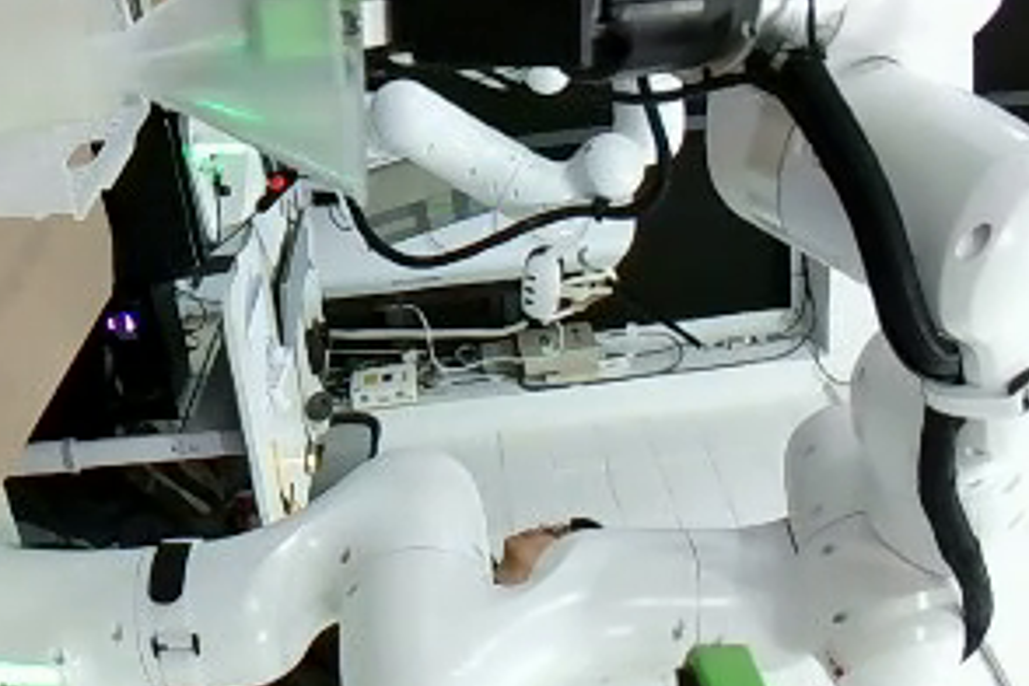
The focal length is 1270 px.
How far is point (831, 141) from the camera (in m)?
0.444
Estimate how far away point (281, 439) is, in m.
2.229
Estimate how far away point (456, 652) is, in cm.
77.1
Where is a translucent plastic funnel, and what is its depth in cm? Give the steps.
Position in the image: (253, 50)
Edge pixels: (133, 52), (356, 39)
Size in pixels = sqrt((356 - 133)**2 + (52 - 39)**2) = 223 px
Actual size ~ 6.9 cm
Distance = focal length * actual size / size in pixels = 1270 * 6.9 / 223 = 39.3 cm
